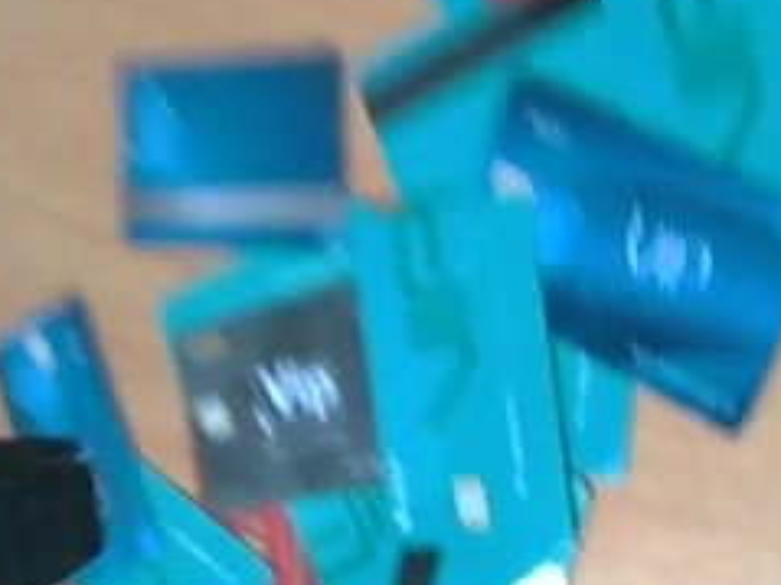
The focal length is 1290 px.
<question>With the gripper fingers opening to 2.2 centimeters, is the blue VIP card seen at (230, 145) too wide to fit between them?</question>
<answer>Yep.</answer>
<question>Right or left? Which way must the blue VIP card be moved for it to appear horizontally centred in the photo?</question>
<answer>Right.</answer>
